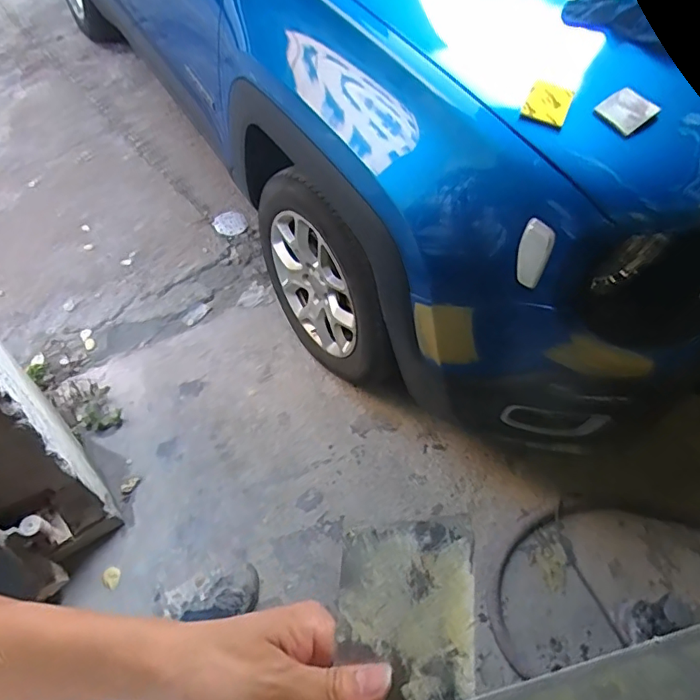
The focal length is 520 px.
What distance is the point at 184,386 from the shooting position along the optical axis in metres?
1.690

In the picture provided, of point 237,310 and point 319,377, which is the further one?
point 237,310

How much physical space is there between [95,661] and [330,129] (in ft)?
6.050

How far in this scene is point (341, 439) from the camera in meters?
1.596

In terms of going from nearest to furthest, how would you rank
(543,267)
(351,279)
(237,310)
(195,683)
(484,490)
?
(195,683)
(543,267)
(351,279)
(484,490)
(237,310)

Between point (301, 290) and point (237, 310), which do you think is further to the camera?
point (237, 310)

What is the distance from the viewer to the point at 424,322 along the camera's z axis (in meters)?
1.156

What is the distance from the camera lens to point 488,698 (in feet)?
0.872

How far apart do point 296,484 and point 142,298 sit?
97.7 centimetres

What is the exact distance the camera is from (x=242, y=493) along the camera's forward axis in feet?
4.946

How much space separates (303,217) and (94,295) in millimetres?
972

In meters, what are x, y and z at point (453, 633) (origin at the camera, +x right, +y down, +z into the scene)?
(0.055, 0.151, 0.279)

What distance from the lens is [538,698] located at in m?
0.268

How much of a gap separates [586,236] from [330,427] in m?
0.963

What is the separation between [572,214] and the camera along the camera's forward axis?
1.042 m

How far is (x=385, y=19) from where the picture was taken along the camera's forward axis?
5.867 ft

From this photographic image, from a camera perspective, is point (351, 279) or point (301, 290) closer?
point (351, 279)

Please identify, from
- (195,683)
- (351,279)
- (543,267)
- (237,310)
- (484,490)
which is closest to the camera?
(195,683)

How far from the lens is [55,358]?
5.843 ft

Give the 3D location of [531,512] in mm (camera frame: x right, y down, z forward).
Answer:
(516, 464, 1489)

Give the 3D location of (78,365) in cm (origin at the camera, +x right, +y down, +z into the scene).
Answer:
(-91.8, 5.1, 176.6)

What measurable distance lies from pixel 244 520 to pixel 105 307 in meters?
1.002

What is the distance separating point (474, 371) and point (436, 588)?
923mm
